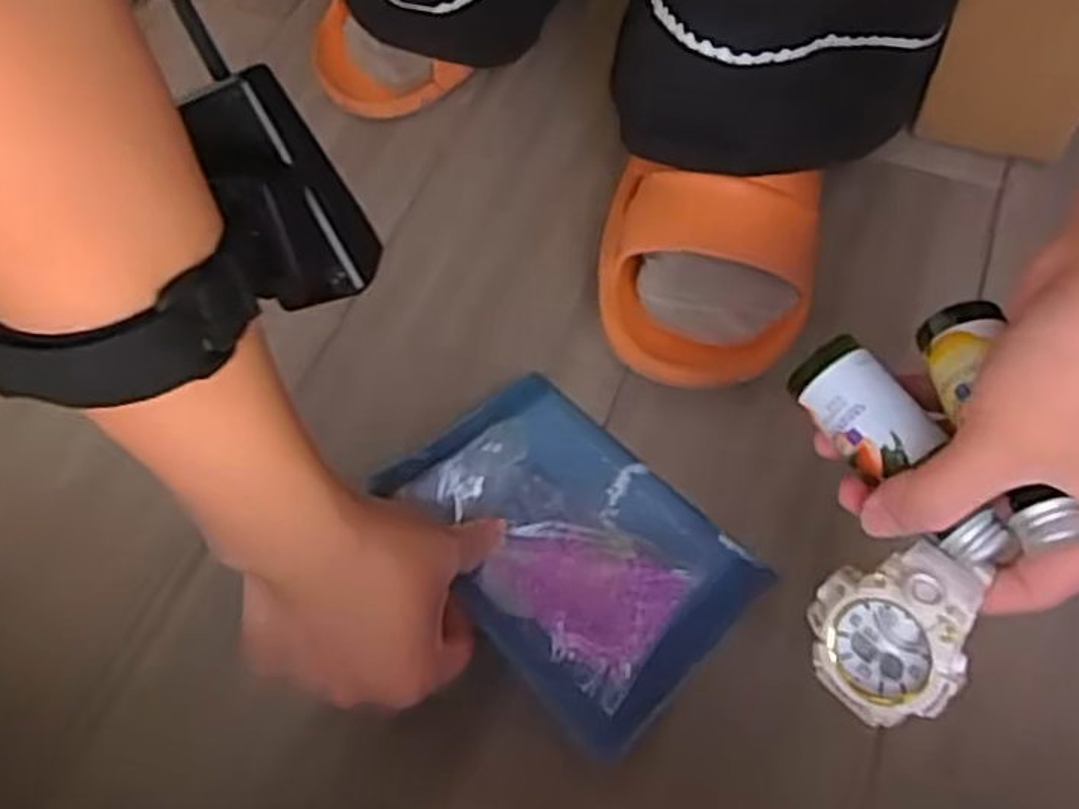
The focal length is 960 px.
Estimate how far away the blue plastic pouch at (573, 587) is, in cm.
40.6
